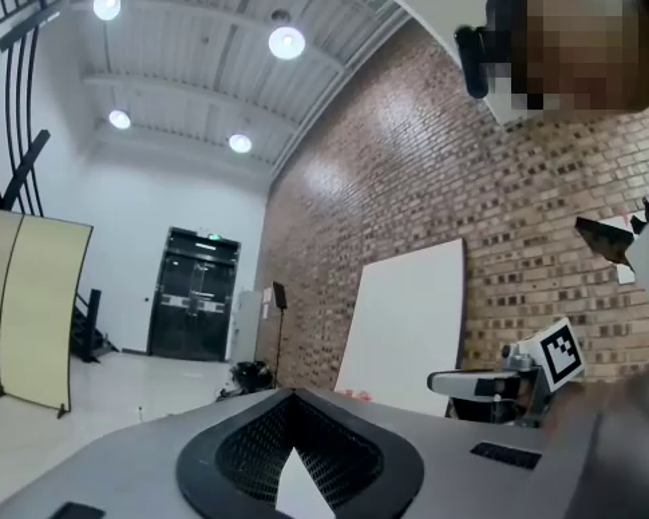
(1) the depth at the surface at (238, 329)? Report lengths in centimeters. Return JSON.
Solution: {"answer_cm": 388.3}
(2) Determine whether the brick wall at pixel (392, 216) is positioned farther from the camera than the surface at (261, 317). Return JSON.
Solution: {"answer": false}
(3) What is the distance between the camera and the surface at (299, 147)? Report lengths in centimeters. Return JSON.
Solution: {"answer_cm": 465.9}
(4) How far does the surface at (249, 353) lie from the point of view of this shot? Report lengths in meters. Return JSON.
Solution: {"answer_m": 3.824}
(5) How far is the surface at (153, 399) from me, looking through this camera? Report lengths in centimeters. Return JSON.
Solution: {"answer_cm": 155.3}
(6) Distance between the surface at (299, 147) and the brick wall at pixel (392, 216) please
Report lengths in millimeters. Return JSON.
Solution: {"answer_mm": 3834}
